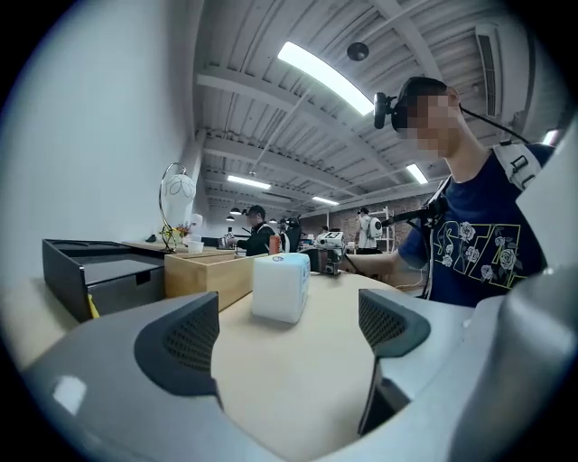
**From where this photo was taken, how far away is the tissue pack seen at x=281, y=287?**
18.9 cm

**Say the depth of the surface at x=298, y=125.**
224.1 cm

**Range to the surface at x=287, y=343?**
13.6 cm

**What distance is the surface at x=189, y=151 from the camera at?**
205.4 cm

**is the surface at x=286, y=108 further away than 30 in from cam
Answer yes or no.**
yes

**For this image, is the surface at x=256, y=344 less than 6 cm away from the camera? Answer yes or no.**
no

